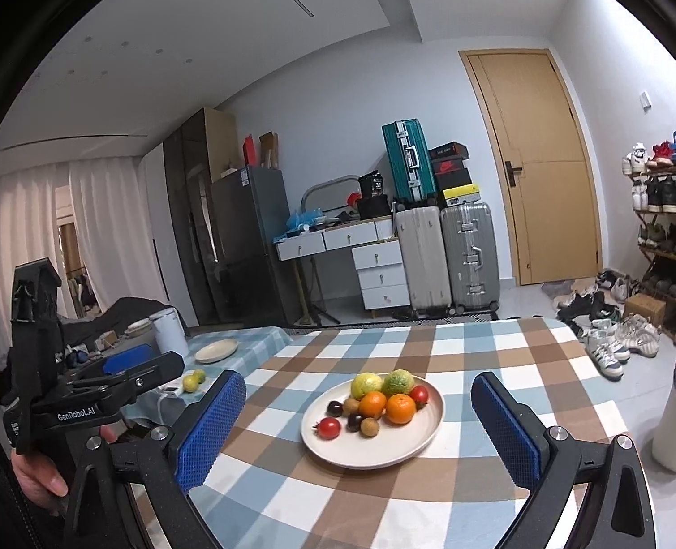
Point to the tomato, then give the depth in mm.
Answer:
(329,428), 331 mm

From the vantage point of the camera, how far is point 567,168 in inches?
73.11

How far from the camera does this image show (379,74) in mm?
2254

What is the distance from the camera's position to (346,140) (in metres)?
2.514

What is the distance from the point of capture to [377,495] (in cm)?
22.3

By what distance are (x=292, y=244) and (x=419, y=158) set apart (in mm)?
1250

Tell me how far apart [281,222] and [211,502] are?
8.014ft

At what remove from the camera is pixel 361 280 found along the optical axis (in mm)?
2188

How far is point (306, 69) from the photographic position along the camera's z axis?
2.464m

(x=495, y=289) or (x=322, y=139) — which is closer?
(x=495, y=289)

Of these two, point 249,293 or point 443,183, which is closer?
point 443,183

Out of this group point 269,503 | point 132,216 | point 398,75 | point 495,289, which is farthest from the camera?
point 132,216

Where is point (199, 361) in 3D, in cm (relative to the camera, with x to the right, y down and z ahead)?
(-57.4, 34.1, 98.1)

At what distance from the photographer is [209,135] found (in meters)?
2.470

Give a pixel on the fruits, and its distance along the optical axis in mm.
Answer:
[375,401], 349 mm

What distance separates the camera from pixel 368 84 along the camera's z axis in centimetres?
231.4

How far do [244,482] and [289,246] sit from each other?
2.113m

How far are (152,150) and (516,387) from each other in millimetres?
4102

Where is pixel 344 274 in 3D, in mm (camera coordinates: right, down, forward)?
(62, 2, 2739)
